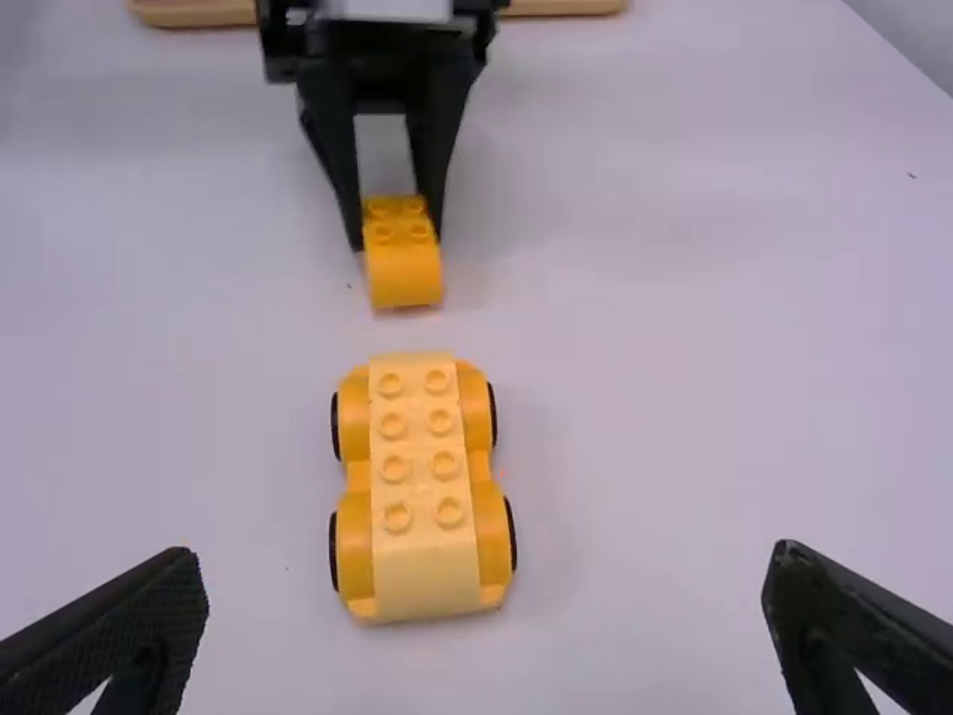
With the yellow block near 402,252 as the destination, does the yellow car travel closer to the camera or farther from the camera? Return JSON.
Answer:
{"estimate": "farther"}
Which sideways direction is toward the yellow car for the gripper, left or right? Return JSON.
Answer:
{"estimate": "left"}
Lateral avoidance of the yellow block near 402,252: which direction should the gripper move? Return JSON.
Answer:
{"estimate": "right"}
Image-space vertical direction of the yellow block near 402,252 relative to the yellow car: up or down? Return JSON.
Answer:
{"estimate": "up"}
